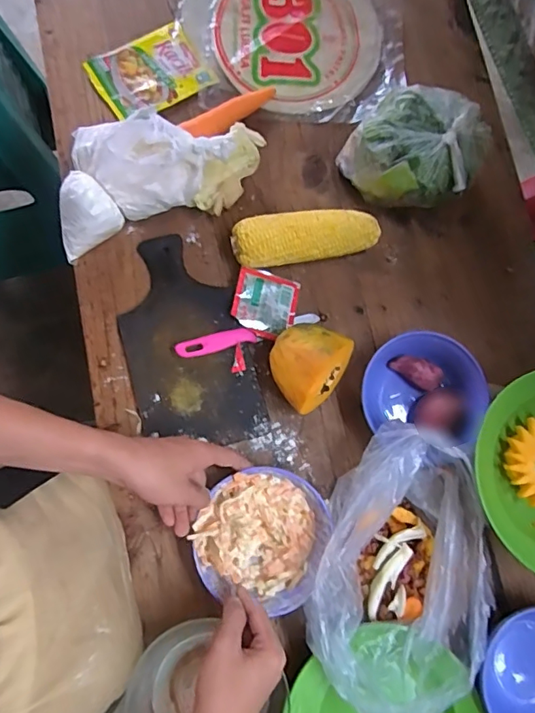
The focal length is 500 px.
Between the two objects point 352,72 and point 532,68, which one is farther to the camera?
point 532,68

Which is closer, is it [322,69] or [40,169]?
[322,69]

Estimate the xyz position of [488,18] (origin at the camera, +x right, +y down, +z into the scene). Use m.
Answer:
(0.461, -0.706, 1.049)

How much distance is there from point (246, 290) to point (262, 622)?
35.7cm

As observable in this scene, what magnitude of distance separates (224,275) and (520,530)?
44.2cm

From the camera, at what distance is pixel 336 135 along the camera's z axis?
0.695 metres

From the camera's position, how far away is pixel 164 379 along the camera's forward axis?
1.926 feet

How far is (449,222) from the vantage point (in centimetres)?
68.7

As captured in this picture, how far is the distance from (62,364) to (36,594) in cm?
120.5

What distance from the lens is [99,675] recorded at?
424mm

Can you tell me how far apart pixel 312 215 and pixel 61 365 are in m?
1.094

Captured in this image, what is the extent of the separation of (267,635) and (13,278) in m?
1.187

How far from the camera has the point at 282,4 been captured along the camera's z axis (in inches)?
28.33

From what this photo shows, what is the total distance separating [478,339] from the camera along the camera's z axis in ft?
2.192

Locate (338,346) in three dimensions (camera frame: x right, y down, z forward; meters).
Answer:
(0.075, -0.011, 0.528)

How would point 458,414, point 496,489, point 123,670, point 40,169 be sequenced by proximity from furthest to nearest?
point 40,169 > point 458,414 > point 496,489 > point 123,670

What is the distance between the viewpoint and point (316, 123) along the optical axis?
0.696 m

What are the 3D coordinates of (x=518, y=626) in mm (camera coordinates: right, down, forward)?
(300, 323, 599)

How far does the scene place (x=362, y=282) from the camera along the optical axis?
2.144 ft

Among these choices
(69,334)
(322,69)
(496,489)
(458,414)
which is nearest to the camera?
(496,489)

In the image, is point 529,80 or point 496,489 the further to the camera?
point 529,80

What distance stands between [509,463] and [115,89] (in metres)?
0.663

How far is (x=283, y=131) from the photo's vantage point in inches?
27.12
